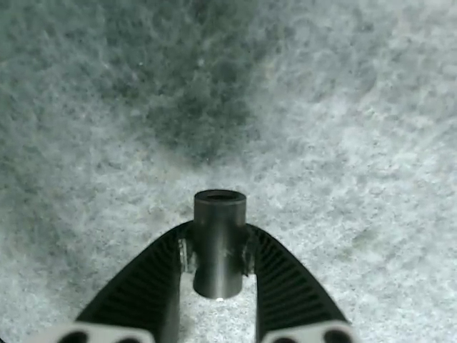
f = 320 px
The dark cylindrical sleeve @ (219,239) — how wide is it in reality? About 1.7 cm across.
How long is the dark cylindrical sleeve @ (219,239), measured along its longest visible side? Around 3.7 cm, longest side.
